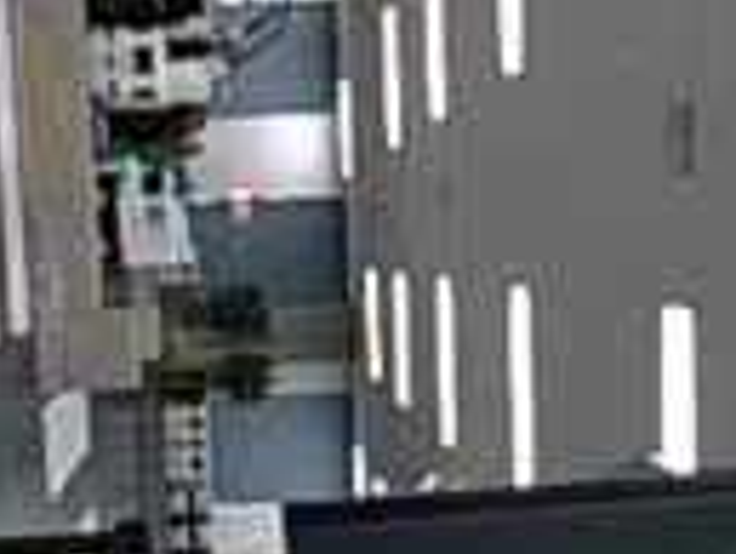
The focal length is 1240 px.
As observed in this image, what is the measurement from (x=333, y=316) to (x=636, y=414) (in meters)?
6.307

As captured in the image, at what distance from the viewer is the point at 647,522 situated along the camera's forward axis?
5.966ft

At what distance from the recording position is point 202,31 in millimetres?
10196

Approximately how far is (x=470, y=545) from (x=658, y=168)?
324.1 centimetres

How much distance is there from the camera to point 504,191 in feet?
23.592

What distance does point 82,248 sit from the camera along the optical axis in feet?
23.846

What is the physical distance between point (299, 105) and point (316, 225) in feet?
3.576

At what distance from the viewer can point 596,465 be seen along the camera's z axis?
5.412 m

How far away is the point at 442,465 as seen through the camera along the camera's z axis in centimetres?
826.4

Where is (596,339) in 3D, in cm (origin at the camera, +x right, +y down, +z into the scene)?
(96.5, 28.4, 547.0)

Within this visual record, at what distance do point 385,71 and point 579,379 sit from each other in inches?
177.67

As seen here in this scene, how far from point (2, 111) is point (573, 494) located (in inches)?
191.50

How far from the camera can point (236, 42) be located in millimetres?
10413

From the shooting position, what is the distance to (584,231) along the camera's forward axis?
18.607 feet

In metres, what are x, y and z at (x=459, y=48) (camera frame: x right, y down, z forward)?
(0.533, -1.393, 7.913)

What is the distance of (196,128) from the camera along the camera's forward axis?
10297mm

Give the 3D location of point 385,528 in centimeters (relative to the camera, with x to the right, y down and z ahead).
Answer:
(2.1, 36.6, 178.2)
